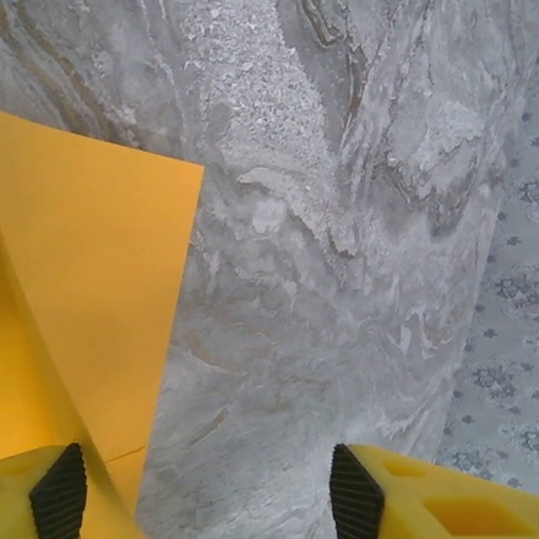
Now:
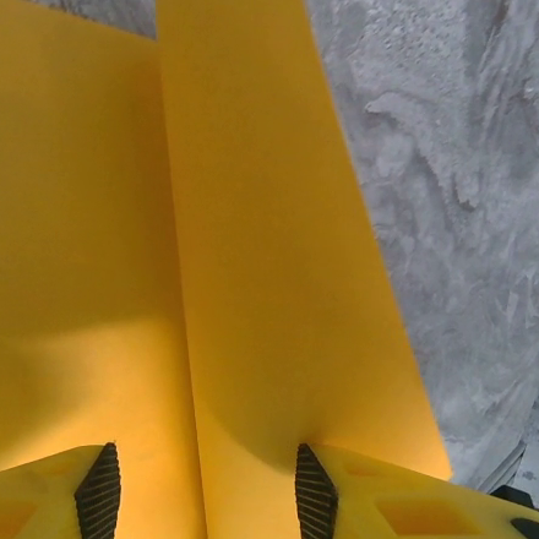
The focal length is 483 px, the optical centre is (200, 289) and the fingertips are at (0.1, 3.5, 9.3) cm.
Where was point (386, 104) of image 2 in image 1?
[256, 176]
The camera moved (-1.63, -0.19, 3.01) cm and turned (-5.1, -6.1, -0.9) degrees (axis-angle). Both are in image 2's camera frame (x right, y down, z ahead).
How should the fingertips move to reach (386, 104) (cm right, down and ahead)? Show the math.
In image 1: (256, 176)
Lens distortion: small
Without the rotation = (256, 176) rotated by (5.1, 6.1, 0.9) degrees = (313, 128)
Disparity in x = 313 - 386 = -73 px
Pixels from centre = 313 - 200 = 113 px
Depth = (focal length * move right - pixels from centre * move ahead) / disparity = (483 * (-1.63) - 113 * 3.01) / (-73) = (-787.29 - 340.13) / (-73) = -1127.42 / (-73) = 15.4 cm
Right of the camera = (x - centre x) * depth / focal length = (386 - 200) * 15.4 / 483 = 5.9 cm
Down from the camera = (y - centre y) * depth / focal length = (104 - 289) * 15.4 / 483 = -5.9 cm
Offset = (right, down, depth) - fingertips = (5.9, -5.9, 15.4) - (0.1, 3.5, 9.3) = (5.8, -9.4, 6.1) cm
Would the fingertips close on that exact spot? no
